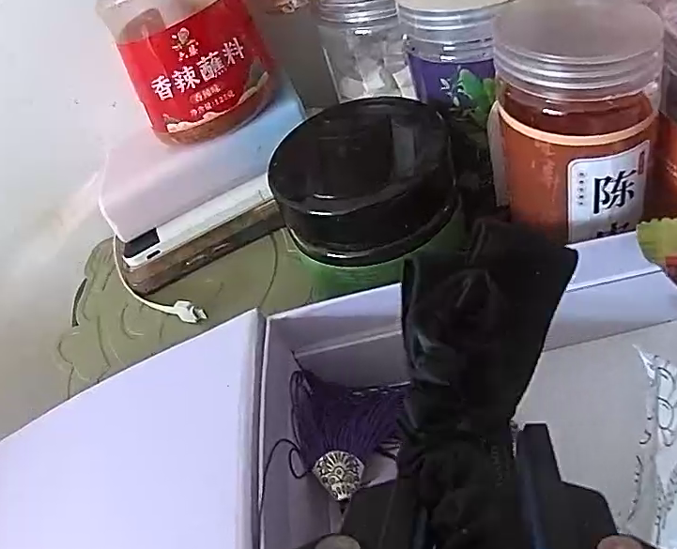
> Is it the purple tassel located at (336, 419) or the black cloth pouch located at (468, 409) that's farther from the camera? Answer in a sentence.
Out of the purple tassel located at (336, 419) and the black cloth pouch located at (468, 409), the one further from the camera is the purple tassel.
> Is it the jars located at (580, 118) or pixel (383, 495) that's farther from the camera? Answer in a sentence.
Out of the jars located at (580, 118) and pixel (383, 495), the one further from the camera is the jars located at (580, 118).
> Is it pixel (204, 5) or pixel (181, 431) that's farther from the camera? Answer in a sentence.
Out of pixel (204, 5) and pixel (181, 431), the one further from the camera is pixel (204, 5).
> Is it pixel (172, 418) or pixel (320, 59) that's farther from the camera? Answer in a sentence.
Out of pixel (172, 418) and pixel (320, 59), the one further from the camera is pixel (320, 59).
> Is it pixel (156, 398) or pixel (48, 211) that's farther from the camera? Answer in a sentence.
Out of pixel (156, 398) and pixel (48, 211), the one further from the camera is pixel (48, 211).
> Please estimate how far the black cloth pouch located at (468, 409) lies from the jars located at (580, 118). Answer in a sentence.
Measured in 3D, the distance from the black cloth pouch located at (468, 409) to the jars located at (580, 118) is 4.5 inches.
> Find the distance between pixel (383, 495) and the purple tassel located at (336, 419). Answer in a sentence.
The vector from pixel (383, 495) to the purple tassel located at (336, 419) has a length of 5.0 inches.
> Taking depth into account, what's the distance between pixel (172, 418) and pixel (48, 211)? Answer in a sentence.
The estimated distance from pixel (48, 211) to pixel (172, 418) is 8.5 inches.
